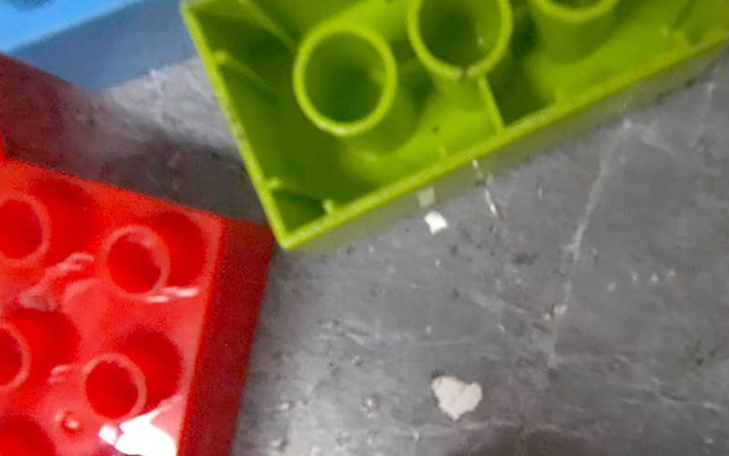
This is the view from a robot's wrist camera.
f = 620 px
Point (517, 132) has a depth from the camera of 8 cm.
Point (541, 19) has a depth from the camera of 8 cm.
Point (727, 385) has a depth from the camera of 9 cm.
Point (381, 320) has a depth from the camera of 10 cm.
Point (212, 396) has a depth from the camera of 10 cm.
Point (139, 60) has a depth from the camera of 11 cm.
